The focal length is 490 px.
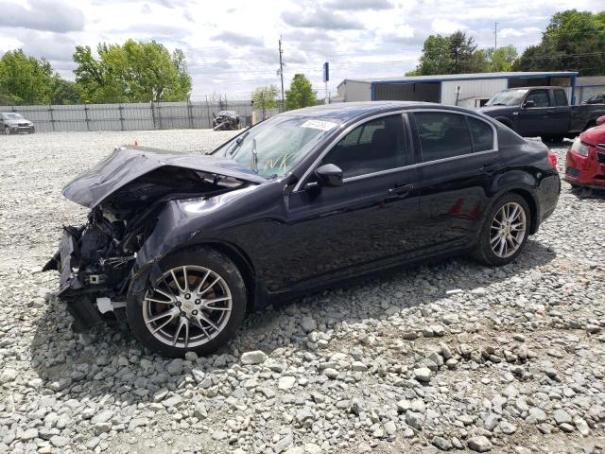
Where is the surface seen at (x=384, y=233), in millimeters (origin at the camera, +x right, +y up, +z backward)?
(693, -52, -4148)

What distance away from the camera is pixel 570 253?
17.6ft

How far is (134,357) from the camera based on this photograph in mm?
3475

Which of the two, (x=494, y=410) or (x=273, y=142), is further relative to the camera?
(x=273, y=142)

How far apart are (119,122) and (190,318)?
45.7 meters

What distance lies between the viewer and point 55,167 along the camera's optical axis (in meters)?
13.1

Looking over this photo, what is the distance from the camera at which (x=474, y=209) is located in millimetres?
4660

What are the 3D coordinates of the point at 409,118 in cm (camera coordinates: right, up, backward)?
(97, 98, -441)

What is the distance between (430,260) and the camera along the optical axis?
4559mm

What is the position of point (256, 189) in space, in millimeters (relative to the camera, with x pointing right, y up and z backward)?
(-340, 277, -3627)

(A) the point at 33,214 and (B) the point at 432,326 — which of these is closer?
(B) the point at 432,326

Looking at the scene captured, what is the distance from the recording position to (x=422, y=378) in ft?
10.5

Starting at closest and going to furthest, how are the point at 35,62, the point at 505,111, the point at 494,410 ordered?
the point at 494,410
the point at 505,111
the point at 35,62

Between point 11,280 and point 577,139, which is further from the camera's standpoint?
point 577,139

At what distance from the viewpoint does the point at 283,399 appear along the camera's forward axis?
3045 millimetres

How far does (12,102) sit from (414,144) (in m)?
66.9

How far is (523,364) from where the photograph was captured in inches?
132

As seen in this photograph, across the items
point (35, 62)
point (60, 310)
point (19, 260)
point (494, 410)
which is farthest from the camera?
point (35, 62)

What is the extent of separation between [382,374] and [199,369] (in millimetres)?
1235

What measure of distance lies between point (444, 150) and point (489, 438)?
8.70 ft

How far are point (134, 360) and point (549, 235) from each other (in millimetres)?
5008

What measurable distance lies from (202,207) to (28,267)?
116 inches

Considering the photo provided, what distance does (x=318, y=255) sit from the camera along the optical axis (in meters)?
3.86
